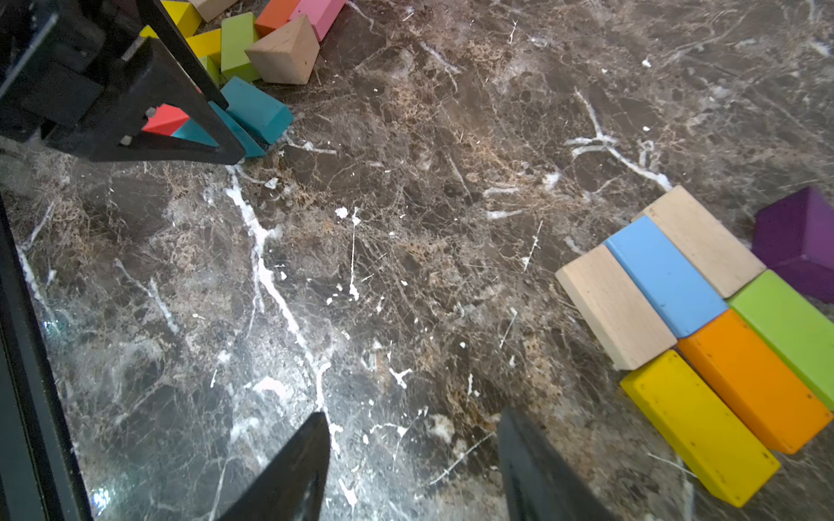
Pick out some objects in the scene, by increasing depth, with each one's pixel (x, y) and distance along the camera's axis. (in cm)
- yellow wooden block: [728, 459], 13.6 cm
- natural wood block: [627, 325], 15.7 cm
- blue wooden block: [685, 301], 15.7 cm
- natural wood block: [718, 255], 16.2 cm
- blue wooden block: [267, 118], 22.5 cm
- natural wood block: [288, 54], 22.5 cm
- green wooden block: [239, 32], 25.7 cm

